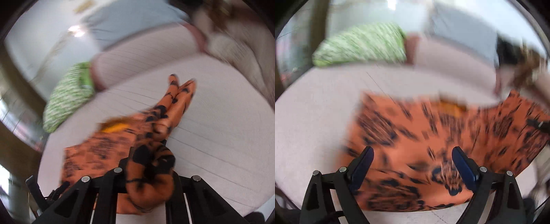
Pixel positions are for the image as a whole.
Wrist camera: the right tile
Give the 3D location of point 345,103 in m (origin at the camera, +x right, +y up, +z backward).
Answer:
(-0.177, 0.041, -0.235)

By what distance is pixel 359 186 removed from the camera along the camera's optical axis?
0.064 metres

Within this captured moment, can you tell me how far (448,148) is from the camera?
194 millimetres

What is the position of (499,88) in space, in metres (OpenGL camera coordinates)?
(0.718, 0.254, -0.619)

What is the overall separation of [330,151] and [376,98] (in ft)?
0.516

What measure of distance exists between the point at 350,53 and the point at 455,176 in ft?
2.008

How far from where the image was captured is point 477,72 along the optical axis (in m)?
0.581

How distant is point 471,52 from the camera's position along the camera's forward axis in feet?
1.921

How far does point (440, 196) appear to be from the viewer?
123mm

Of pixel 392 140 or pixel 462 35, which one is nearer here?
pixel 392 140

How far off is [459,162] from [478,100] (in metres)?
0.489

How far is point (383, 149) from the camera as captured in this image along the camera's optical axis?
16.2 centimetres

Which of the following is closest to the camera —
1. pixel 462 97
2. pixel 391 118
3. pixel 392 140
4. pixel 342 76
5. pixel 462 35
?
pixel 392 140

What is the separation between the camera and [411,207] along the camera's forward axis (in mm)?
107

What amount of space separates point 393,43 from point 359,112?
43.6 centimetres

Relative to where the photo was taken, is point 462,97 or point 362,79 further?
point 462,97

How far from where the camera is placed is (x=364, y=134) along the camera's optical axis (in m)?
0.168
